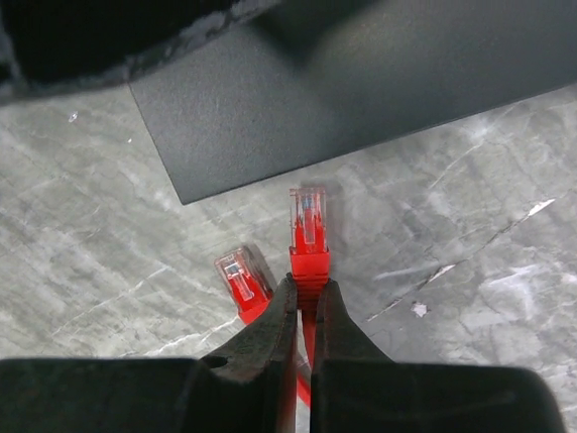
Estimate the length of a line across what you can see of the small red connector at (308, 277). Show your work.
True size ~ 1.2 cm
Edge pixels: (293, 277), (328, 277)
Size in the image = 328 - 293 = 35 px
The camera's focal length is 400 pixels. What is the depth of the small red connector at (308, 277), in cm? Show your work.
Depth = focal length * true size / size in the image = 400 * 1.2 / 35 = 13.7 cm
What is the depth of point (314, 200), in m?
0.137
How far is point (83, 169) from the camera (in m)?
0.140
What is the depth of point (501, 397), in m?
0.032
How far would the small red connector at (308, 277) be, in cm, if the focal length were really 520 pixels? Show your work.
Depth = focal length * true size / size in the image = 520 * 1.2 / 35 = 17.8 cm
